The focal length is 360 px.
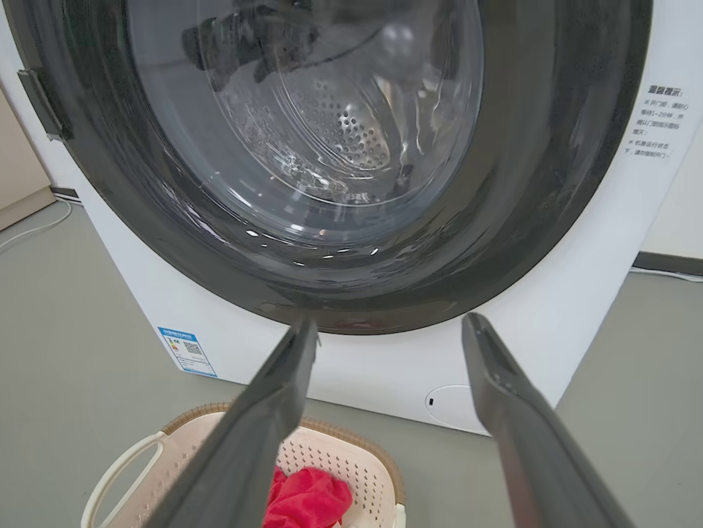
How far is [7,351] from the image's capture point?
2.469 feet

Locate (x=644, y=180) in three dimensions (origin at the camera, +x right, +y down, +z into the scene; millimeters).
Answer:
(216, -61, 241)

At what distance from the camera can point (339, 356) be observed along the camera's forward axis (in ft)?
1.587

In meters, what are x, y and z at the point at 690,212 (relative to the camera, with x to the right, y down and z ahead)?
(0.692, -0.106, 0.655)

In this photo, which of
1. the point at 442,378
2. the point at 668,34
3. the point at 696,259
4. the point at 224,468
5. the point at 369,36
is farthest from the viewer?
the point at 696,259

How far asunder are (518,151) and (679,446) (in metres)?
0.552

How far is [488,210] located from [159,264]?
407 millimetres

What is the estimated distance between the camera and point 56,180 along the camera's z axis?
1284mm

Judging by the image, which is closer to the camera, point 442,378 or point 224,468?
point 224,468

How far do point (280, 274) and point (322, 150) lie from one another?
0.465ft

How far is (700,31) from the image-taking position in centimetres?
18.7

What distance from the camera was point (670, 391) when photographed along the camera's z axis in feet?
1.753

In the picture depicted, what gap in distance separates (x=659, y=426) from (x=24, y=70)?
881mm

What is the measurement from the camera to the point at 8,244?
1089 mm

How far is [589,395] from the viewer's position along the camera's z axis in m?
0.549

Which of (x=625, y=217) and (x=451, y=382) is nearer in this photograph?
(x=625, y=217)

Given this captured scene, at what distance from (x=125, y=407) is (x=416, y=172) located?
2.036ft

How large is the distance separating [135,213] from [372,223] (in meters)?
0.254

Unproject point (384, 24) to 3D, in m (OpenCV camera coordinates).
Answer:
(0.026, -0.186, 0.273)

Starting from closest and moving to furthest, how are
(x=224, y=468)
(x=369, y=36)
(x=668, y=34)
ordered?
(x=224, y=468) < (x=668, y=34) < (x=369, y=36)

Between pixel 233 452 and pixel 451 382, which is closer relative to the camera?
pixel 233 452

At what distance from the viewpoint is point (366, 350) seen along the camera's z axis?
0.456 m

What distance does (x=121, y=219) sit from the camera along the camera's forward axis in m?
0.407
